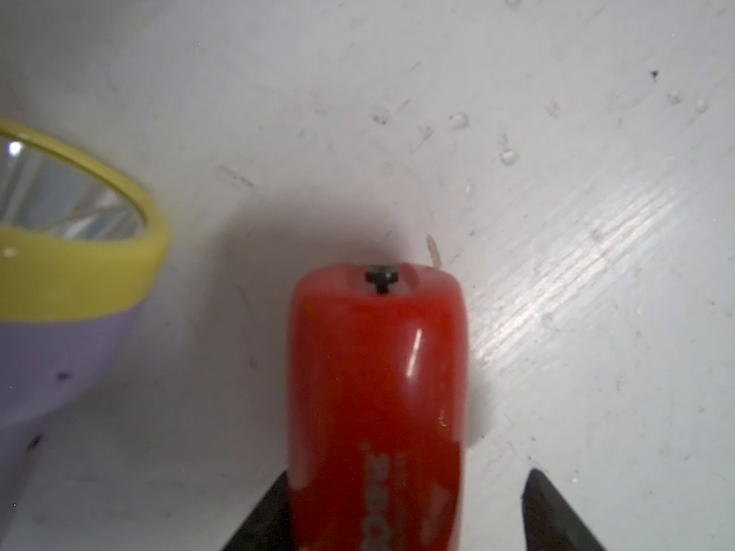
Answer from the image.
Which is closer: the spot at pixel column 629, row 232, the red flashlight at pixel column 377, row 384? red flashlight at pixel column 377, row 384
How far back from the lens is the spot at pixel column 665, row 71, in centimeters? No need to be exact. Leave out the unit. 9
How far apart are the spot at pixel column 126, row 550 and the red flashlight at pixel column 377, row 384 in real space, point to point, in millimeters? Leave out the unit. 94
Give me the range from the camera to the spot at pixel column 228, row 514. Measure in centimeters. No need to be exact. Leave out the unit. 11
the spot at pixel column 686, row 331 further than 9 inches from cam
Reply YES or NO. NO
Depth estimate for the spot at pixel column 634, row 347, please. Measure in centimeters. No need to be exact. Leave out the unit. 10
